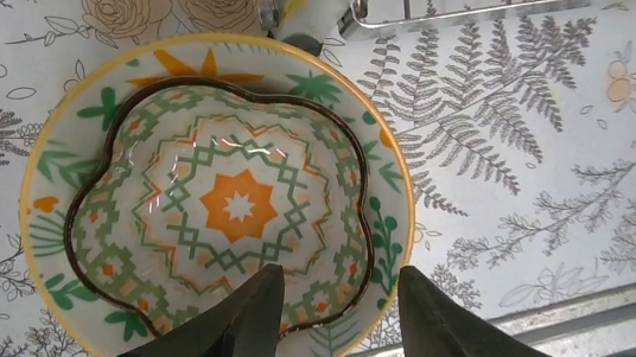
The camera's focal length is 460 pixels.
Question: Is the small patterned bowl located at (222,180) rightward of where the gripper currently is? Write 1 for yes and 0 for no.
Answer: 0

